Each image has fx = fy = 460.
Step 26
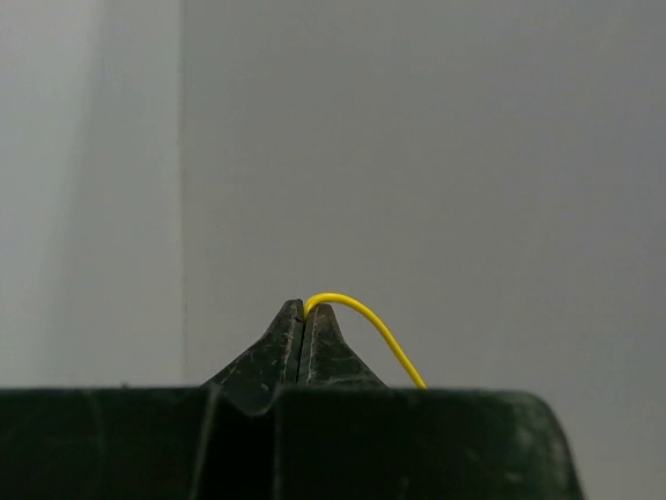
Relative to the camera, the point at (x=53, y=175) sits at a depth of 12.1 inches.
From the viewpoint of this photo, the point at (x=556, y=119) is 14.9 inches away.
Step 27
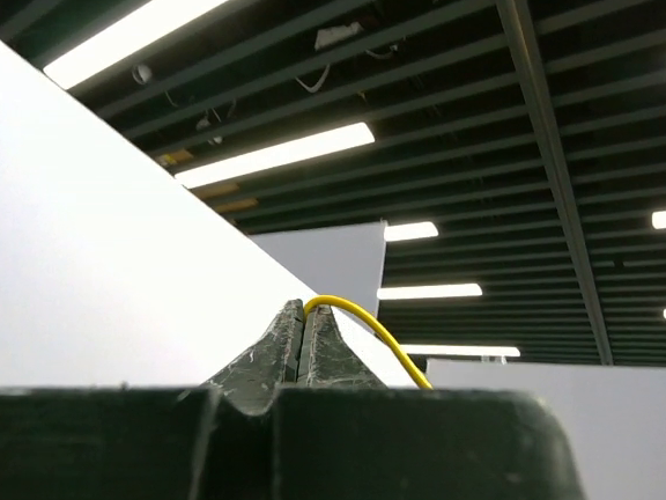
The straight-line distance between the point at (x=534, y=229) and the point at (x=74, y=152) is 99.3 inches.
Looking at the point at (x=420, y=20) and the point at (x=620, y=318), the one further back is the point at (x=620, y=318).
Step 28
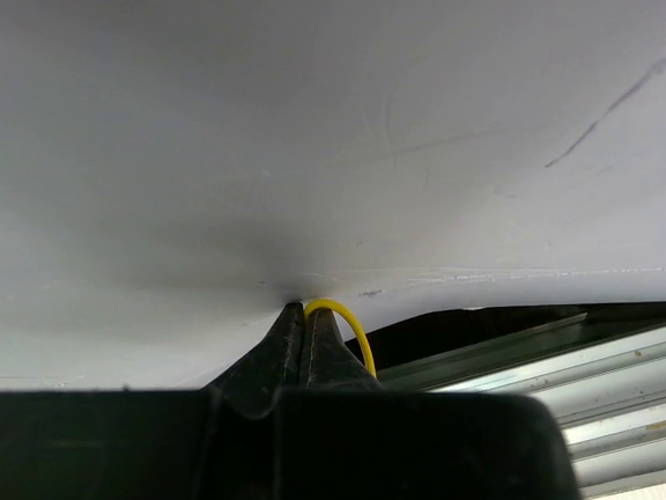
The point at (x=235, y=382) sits 3.2 inches from the camera.
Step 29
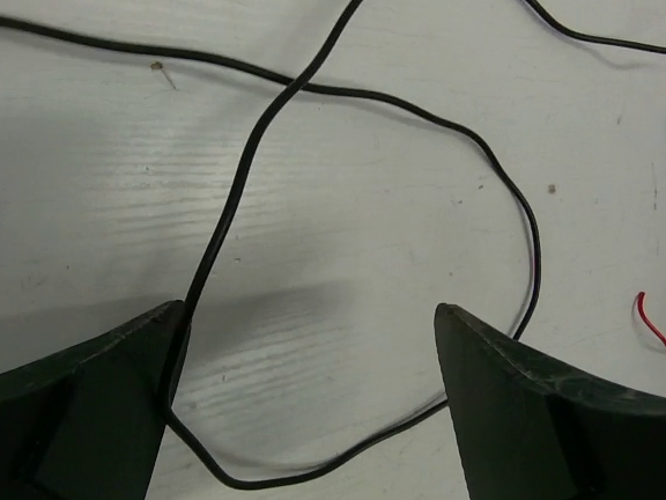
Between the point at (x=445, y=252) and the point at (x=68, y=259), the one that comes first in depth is the point at (x=68, y=259).
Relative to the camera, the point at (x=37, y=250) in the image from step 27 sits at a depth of 9.2 inches.
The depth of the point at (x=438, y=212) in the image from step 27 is 95.3 inches.
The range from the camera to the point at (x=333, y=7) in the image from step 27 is 56.9 inches.
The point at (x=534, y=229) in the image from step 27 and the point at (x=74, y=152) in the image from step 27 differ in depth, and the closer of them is the point at (x=74, y=152) in the image from step 27.
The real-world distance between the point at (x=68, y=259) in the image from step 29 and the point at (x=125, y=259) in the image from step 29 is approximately 0.6 inches.
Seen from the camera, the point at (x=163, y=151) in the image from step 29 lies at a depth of 5.8 inches.
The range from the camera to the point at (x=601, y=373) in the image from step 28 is 11.0 inches.
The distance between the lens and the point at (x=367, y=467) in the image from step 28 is 1.2 inches.
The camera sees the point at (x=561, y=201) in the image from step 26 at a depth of 15.7 inches.
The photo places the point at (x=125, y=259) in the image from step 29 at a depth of 5.7 inches.
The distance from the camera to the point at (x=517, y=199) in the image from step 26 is 16.1 inches.
